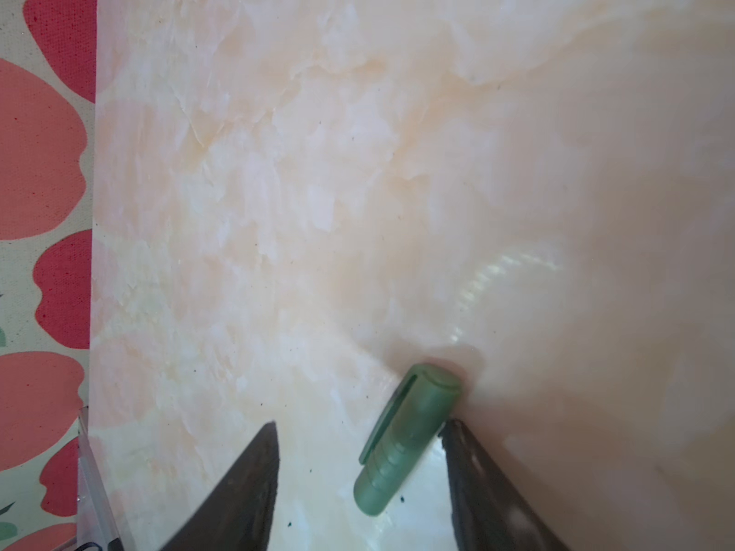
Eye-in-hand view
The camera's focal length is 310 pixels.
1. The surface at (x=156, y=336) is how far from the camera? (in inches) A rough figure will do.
Roughly 10in
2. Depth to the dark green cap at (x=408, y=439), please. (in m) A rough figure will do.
Roughly 0.10m
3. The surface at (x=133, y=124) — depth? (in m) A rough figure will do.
Roughly 0.26m
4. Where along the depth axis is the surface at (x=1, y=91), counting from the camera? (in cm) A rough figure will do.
Roughly 32cm
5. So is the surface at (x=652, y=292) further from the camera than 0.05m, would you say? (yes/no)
Yes
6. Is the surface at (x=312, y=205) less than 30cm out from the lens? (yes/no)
Yes
